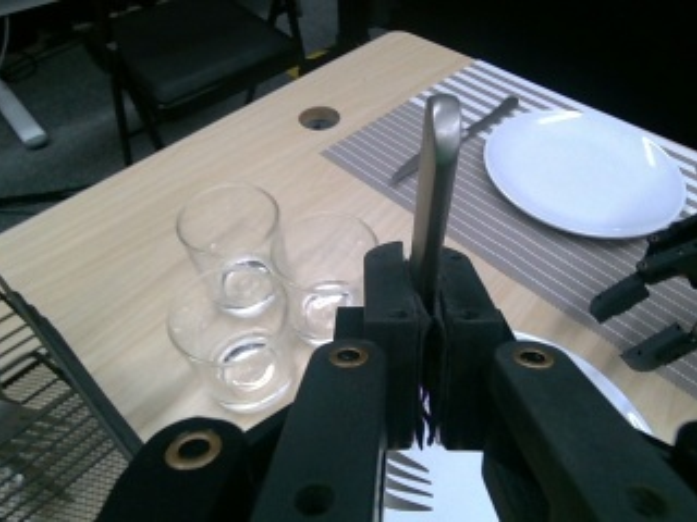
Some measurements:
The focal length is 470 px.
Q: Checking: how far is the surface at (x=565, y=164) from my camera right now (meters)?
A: I'd estimate 0.497 meters.
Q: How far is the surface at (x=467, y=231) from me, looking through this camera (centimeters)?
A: It's 44.6 centimeters away.
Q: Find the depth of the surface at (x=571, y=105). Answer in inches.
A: Its depth is about 22.9 inches.
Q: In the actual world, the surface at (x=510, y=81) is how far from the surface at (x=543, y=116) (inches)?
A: Looks like 4.3 inches.
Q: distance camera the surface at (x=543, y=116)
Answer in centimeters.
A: Approximately 53.5 centimeters.
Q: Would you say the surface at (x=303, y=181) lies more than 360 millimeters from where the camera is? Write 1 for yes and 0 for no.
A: 1
